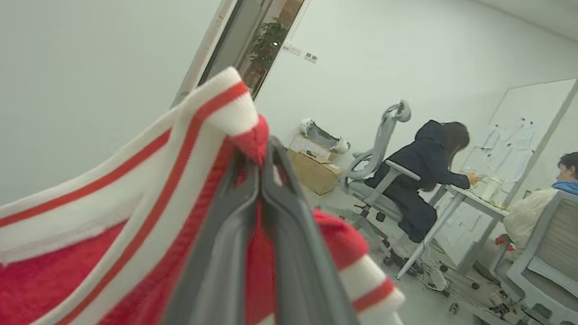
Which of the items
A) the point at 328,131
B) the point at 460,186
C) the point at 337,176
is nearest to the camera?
the point at 460,186

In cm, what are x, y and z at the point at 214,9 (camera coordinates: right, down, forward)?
(-23.7, -49.4, 97.4)

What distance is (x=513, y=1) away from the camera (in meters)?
3.17

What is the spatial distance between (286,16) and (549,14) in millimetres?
2571

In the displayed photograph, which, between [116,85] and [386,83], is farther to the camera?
[386,83]

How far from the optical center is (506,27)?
3388mm

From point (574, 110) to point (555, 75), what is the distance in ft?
1.28

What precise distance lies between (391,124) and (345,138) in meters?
1.25

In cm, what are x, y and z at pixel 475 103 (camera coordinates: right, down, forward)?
(191.9, -62.1, 350.5)

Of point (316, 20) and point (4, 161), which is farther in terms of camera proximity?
point (316, 20)

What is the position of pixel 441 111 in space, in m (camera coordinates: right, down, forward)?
(1.587, -0.547, 3.537)

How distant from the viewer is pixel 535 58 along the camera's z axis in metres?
3.41

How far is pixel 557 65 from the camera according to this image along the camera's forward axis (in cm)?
338.5

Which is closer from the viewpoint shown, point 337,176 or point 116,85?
point 116,85

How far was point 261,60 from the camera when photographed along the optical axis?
366.4 centimetres

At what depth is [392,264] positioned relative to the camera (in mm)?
2425

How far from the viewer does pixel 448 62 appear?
3482 mm

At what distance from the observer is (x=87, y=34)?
631mm

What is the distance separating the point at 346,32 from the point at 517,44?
5.633 ft

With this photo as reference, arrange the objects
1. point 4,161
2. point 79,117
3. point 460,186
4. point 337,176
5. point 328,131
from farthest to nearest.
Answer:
1. point 328,131
2. point 337,176
3. point 460,186
4. point 79,117
5. point 4,161

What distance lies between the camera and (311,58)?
11.752ft

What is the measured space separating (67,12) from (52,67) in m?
0.12

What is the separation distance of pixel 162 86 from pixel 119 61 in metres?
0.22
